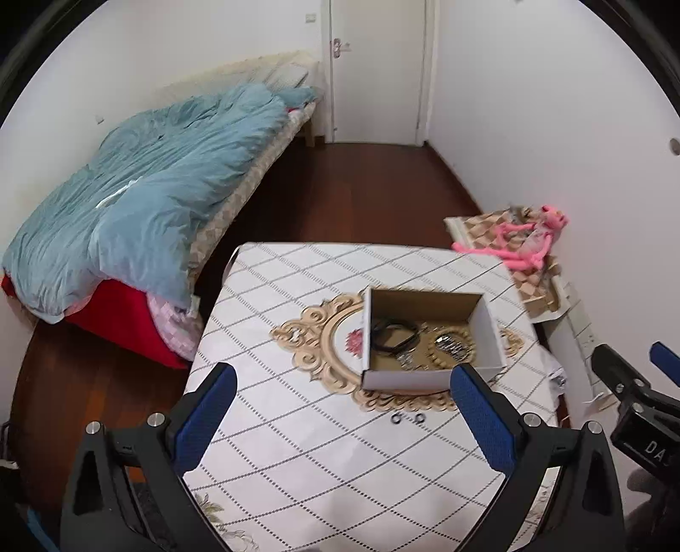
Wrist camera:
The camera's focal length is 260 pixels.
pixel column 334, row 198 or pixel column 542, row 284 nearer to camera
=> It's pixel column 542, row 284.
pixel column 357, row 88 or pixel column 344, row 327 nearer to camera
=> It's pixel column 344, row 327.
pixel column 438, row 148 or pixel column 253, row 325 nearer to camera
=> It's pixel column 253, row 325.
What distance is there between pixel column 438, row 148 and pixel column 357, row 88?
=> Roughly 0.89 metres in a straight line.
